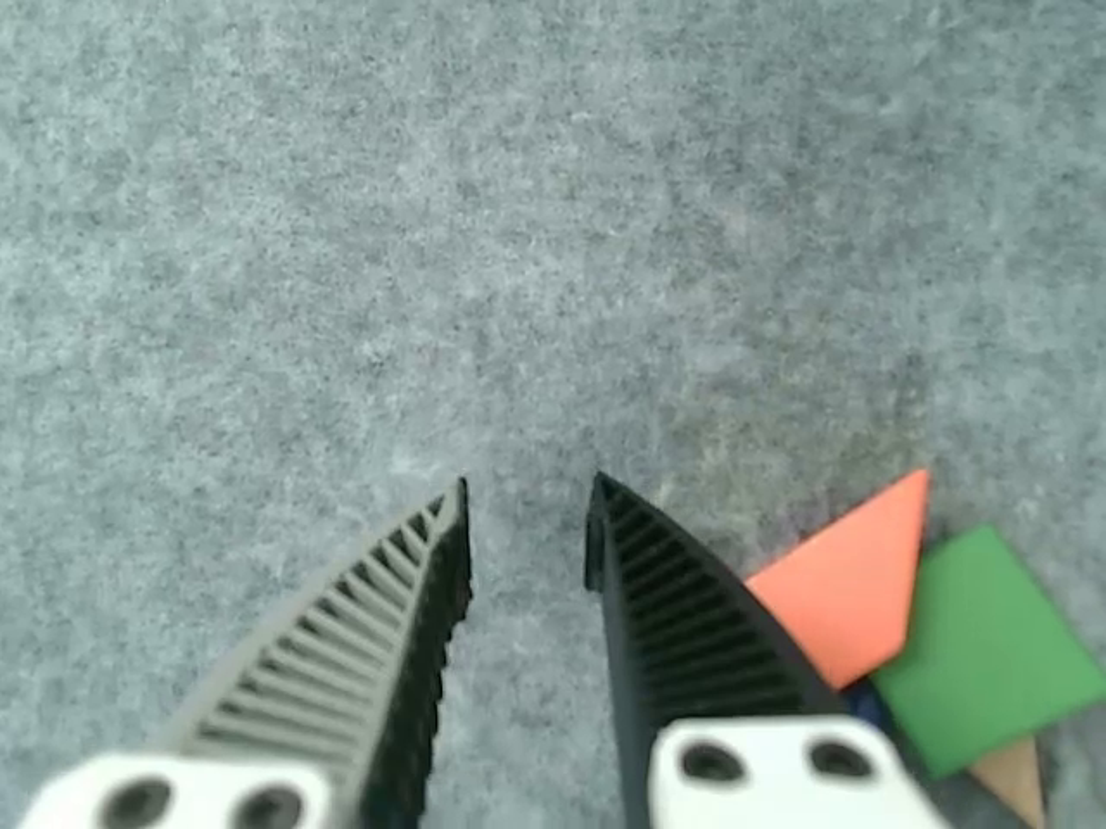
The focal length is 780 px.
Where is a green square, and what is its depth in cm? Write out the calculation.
Pixel: (989, 669)
Edges: (887, 703), (1052, 604)
Apparent size = √((1052 − 887)² + (703 − 604)²) = 192 px
True size ≈ 3.4 cm
Distance = focal length × true size / apparent size = 780 × 3.4 / 192 = 13.8 cm
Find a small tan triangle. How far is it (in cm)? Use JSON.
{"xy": [1008, 772], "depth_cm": 14.8}
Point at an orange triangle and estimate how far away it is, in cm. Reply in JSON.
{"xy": [839, 591], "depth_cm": 14.6}
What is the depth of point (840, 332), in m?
0.17
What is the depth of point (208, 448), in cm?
16.3
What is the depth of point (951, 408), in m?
0.17
